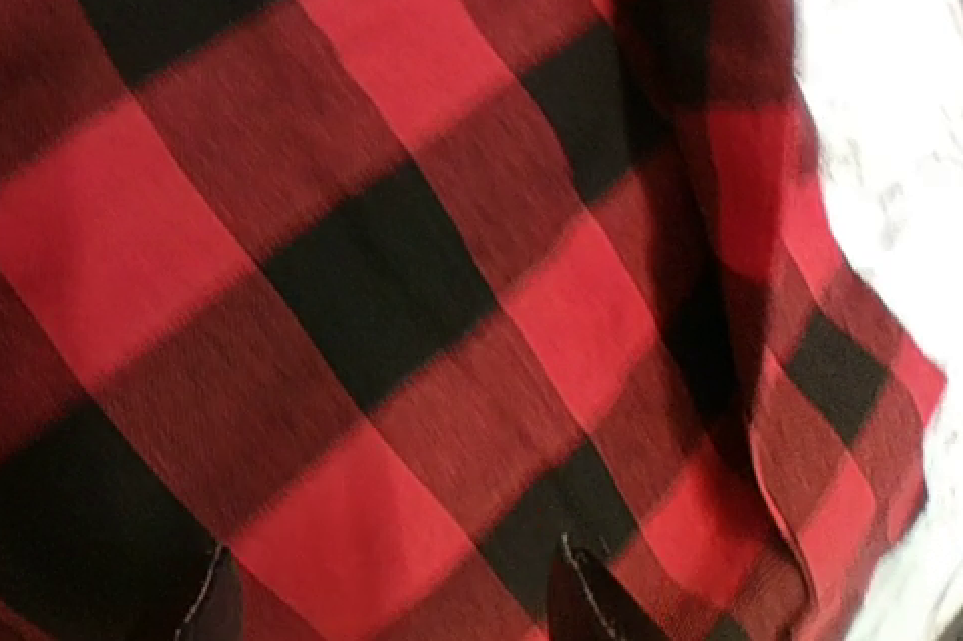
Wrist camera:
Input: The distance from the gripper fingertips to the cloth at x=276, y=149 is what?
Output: 0.083m
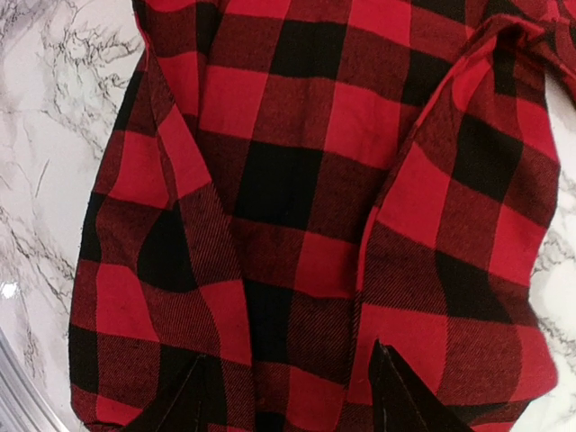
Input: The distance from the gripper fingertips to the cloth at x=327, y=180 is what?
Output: 0.090m
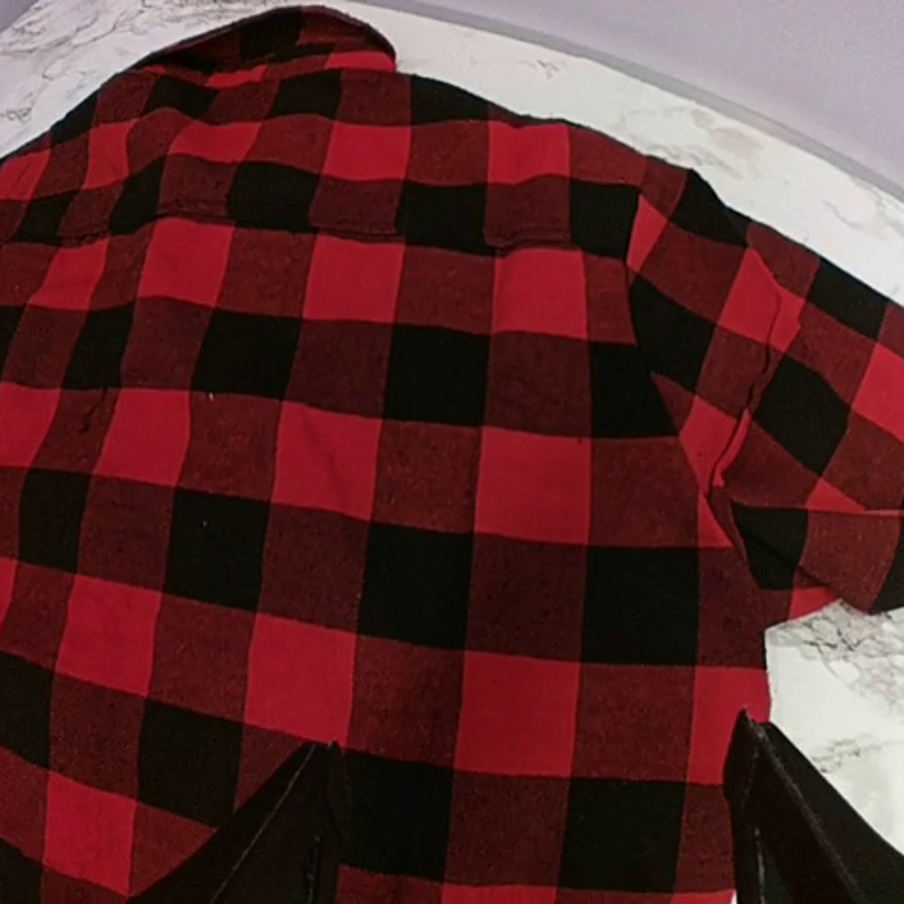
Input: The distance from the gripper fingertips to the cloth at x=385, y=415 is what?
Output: 0.166m
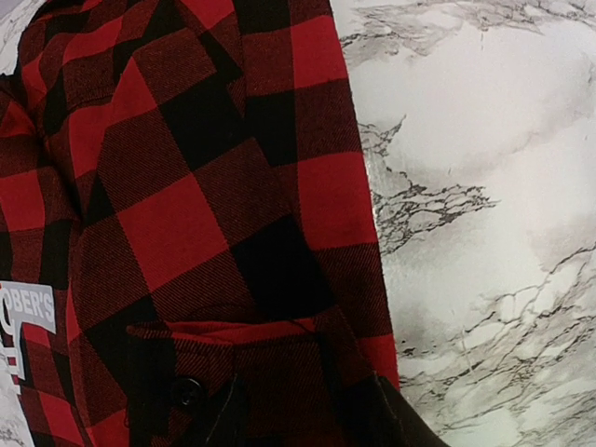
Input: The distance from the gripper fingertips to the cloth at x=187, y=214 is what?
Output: 0.084m
